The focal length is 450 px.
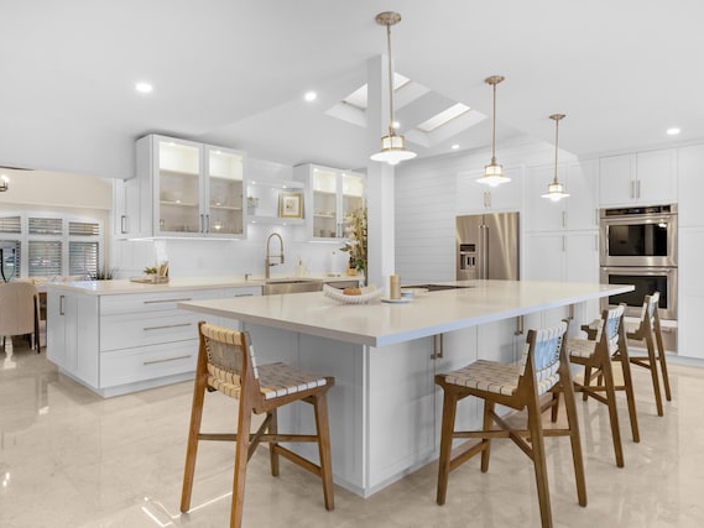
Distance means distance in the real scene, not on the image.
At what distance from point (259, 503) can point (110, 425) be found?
1464mm

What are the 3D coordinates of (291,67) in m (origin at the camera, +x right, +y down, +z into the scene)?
(-0.41, -1.32, 3.03)

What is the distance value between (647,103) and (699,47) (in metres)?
0.98

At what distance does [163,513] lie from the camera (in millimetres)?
1914

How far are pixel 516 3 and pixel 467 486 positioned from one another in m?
2.35

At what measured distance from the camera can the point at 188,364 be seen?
3.94 m

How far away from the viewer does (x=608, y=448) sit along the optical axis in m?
2.61

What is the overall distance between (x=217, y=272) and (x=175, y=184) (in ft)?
3.94

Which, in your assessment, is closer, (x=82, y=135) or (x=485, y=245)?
(x=82, y=135)

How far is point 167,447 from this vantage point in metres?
2.59

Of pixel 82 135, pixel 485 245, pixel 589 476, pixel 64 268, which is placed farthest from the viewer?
pixel 64 268

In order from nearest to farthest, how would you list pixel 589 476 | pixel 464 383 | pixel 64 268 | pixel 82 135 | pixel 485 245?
pixel 464 383
pixel 589 476
pixel 82 135
pixel 485 245
pixel 64 268

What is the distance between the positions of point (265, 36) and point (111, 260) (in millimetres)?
5910

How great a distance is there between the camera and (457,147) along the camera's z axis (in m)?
6.02

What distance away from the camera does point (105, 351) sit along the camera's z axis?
3.44 metres

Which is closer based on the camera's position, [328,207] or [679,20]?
[679,20]

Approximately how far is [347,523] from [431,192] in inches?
212

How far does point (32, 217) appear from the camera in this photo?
7.28 meters

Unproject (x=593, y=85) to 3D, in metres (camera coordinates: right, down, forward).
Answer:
(1.73, -1.28, 3.29)

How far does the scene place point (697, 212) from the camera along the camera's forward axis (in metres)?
4.61

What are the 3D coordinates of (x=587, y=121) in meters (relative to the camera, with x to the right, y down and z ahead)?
(2.09, -1.26, 4.07)

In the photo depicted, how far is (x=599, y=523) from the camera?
6.18ft
